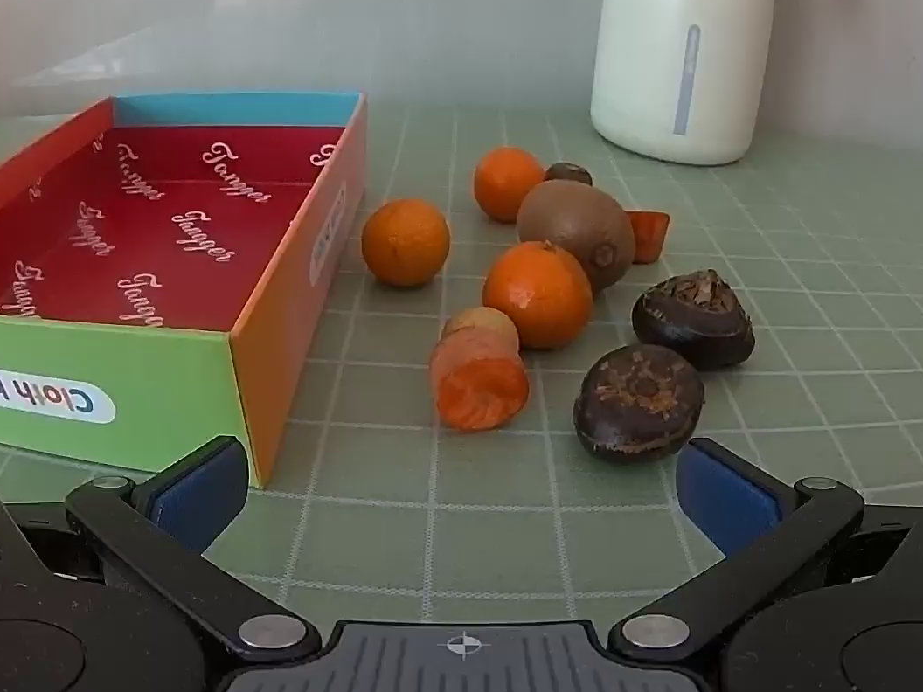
**Edge to edge, how wide is the dark brown fruit seen at (637, 405)?**
1.5 inches

**What distance is the dark brown fruit seen at (637, 405) from the camera at?**
7.6 inches

**Tell me how far into the scene the box sits, measured from the camera.**
10.2 inches

